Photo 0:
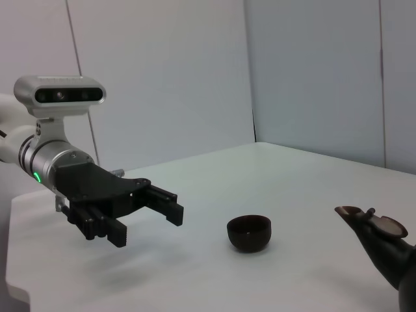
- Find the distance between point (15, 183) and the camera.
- 0.795 m
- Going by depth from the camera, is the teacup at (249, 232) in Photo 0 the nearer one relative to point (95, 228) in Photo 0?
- no
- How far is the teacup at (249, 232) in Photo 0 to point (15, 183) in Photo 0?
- 0.545 m
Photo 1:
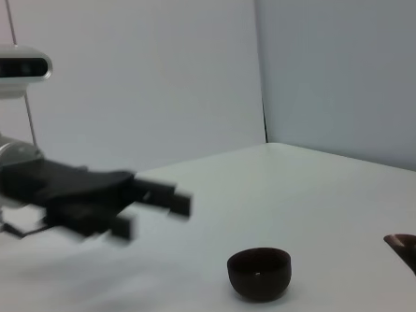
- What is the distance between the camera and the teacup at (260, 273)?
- 0.434 m
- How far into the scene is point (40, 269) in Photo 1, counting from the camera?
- 0.566 m
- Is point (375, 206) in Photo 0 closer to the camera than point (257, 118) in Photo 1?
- yes
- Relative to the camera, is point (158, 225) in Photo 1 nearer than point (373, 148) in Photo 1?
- yes
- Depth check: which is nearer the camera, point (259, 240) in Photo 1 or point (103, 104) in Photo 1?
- point (259, 240) in Photo 1
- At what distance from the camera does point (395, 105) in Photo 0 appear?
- 0.660 m
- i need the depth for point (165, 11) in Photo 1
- 0.911 m
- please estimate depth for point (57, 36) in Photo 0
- 0.787 m
